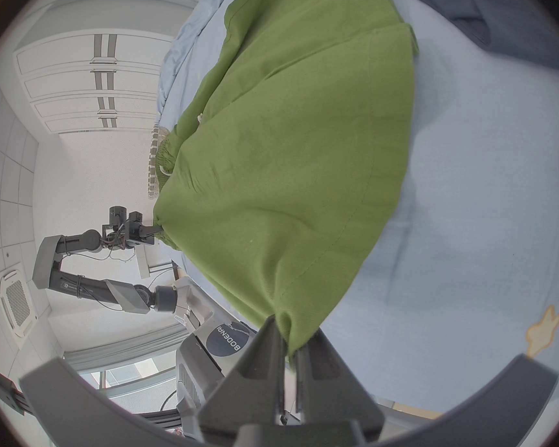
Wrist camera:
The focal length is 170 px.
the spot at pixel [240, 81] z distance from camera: 14.8 centimetres
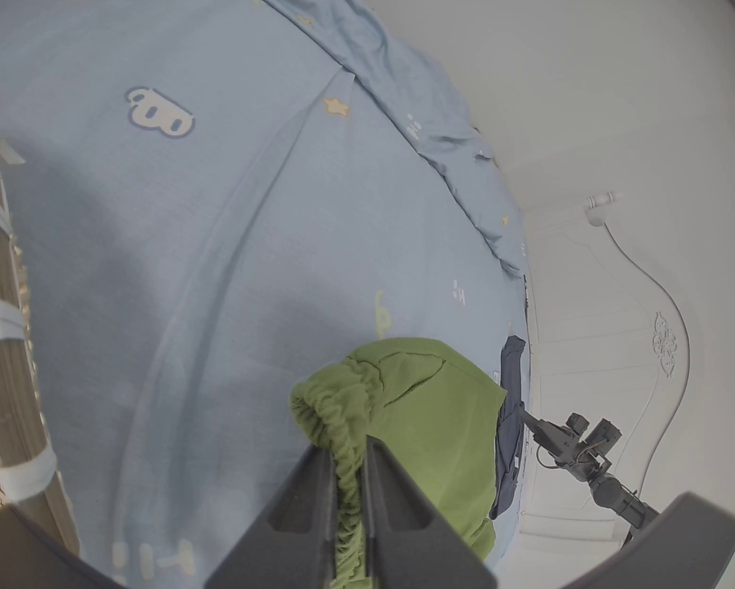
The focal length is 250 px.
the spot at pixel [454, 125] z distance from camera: 43.3 centimetres
